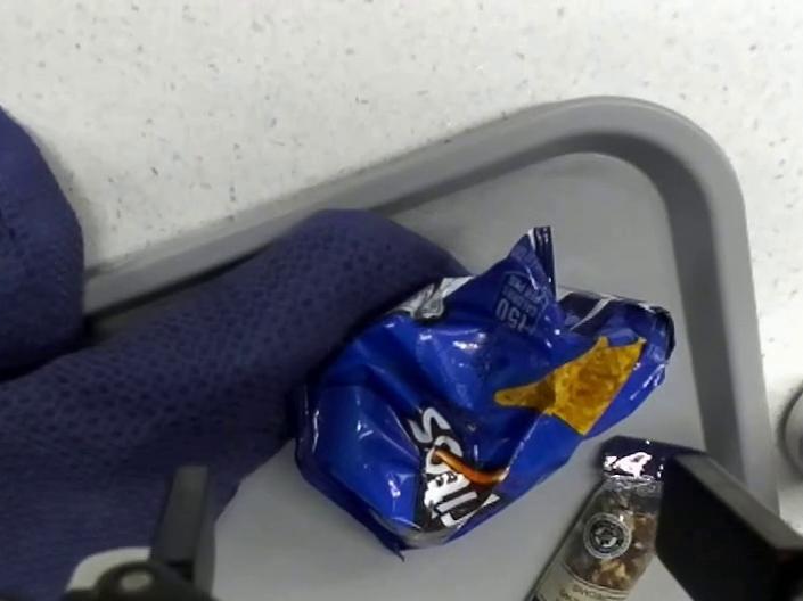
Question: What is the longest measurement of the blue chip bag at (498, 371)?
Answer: 114 mm

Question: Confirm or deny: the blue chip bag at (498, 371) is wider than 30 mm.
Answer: Yes

